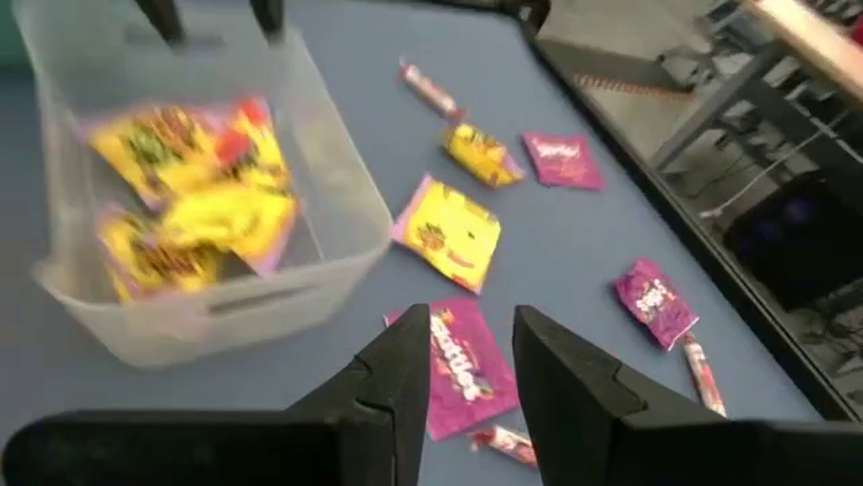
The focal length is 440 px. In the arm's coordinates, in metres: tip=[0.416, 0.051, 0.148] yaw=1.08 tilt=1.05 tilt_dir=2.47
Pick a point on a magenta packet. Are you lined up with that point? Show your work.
Magenta packet: at (457, 365)
Spot straight below the gripper: (362, 460)
Offset right in the picture ~ 0.056 m
Offset up in the picture ~ 0.059 m
Picture right, in the arm's axes = (cos(yaw), sin(yaw)) = (cos(1.08), sin(1.08)) = (0.471, 0.882)
Picture up, in the arm's axes = (-sin(yaw), cos(yaw)) = (-0.882, 0.471)
Move = offset right * picture right + offset up * picture up = 0.056 * (0.471, 0.882) + 0.059 * (-0.882, 0.471) = (-0.026, 0.077) m
New position = tip + move = (0.416, 0.051) + (-0.026, 0.077) = (0.390, 0.128) m
Length of the move = sqrt((-0.026)**2 + 0.077**2) = 0.081 m
Lined up (within 0.02 m)? 0.081 >= 0.02, so no
